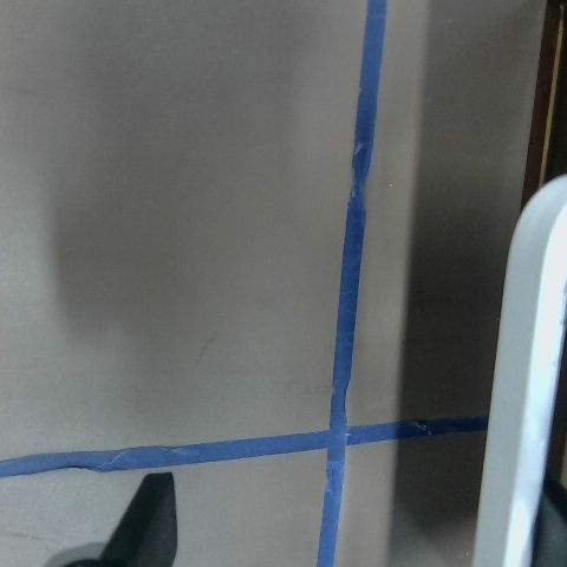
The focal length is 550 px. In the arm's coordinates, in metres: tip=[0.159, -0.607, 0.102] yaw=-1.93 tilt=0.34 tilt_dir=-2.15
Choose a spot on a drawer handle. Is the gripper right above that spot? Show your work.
Drawer handle: at (541, 353)
Spot straight below the gripper: (248, 365)
Offset right in the image ≈ 0.055 m
Offset up in the image ≈ 0.038 m
Image right, in the arm's axes = (cos(yaw), sin(yaw)) = (cos(-1.93), sin(-1.93)) = (-0.352, -0.936)
Image up, in the arm's axes = (-sin(yaw), cos(yaw)) = (0.936, -0.352)
Move = offset right × image right + offset up × image up = 0.055 × (-0.352, -0.936) + 0.038 × (0.936, -0.352) = (0.016, -0.065) m
New position = tip + move = (0.159, -0.607) + (0.016, -0.065) = (0.175, -0.672) m
Length of the move = √(0.016² + (-0.065)²) = 0.067 m
Lined up (within 0.02 m)? 0.067 ≥ 0.02, so no
